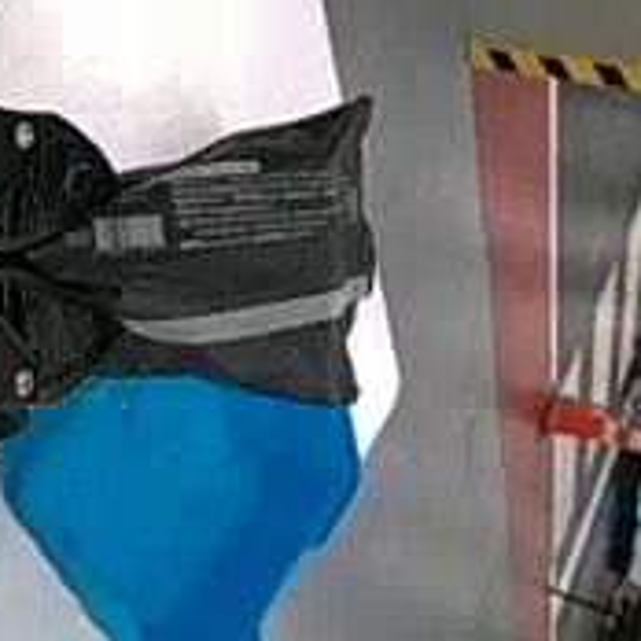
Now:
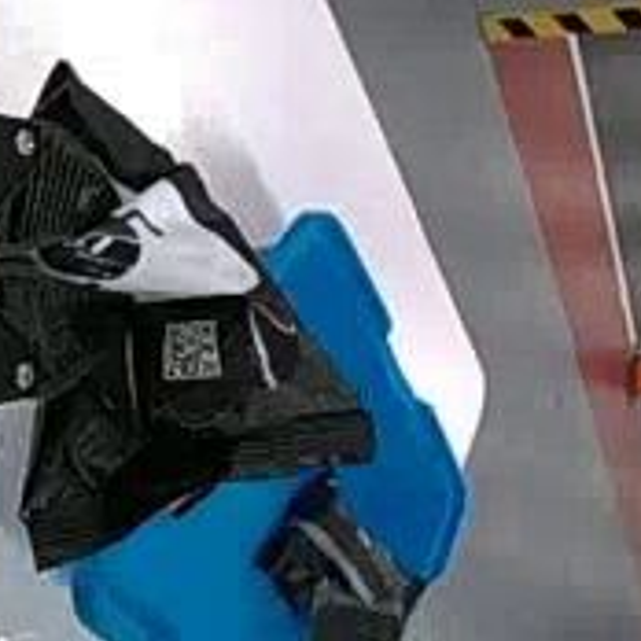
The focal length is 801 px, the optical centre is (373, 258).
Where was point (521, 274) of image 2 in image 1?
[459, 296]
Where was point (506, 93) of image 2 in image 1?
[479, 121]
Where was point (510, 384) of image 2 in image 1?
[425, 403]
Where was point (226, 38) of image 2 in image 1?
[224, 26]
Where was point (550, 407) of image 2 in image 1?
[462, 429]
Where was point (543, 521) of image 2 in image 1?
[433, 537]
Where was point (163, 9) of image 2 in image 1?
out of view
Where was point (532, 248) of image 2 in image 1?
[474, 274]
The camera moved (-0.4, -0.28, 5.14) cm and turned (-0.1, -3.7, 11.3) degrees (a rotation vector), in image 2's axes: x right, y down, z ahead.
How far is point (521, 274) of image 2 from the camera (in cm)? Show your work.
Match in image 1: (459, 296)
Lens distortion: small
Without the rotation = (459, 296) rotated by (0.1, 3.7, -11.3) degrees = (517, 272)
Shift in x = 517 − 521 = -4 px, too small to triangulate
Depth ≈ 320.9 cm
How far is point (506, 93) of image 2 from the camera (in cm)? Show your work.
Match in image 1: (479, 121)
Lens distortion: small
Without the rotation = (479, 121) rotated by (0.1, 3.7, -11.3) degrees = (502, 95)
Shift in x = 502 − 506 = -4 px, too small to triangulate
Depth ≈ 293.9 cm
